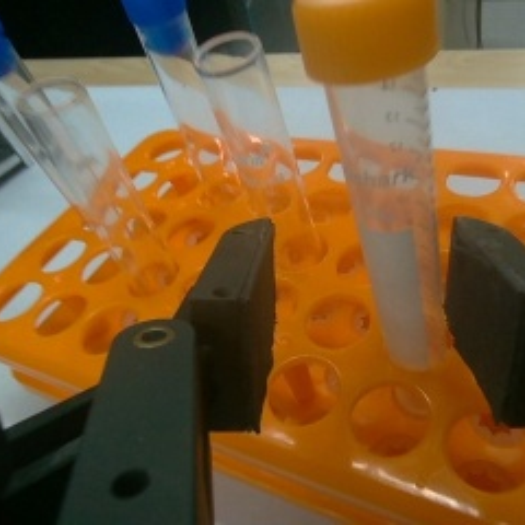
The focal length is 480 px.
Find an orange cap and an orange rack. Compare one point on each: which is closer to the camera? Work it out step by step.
Orange cap: pixel (368, 38), depth: about 6.4 cm
Orange rack: pixel (381, 447), depth: about 10.8 cm
Compare the depths: 6.4 < 10.8
Answer: orange cap
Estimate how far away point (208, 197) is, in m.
0.185
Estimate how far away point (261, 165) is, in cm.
11.6
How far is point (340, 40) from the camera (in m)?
0.065
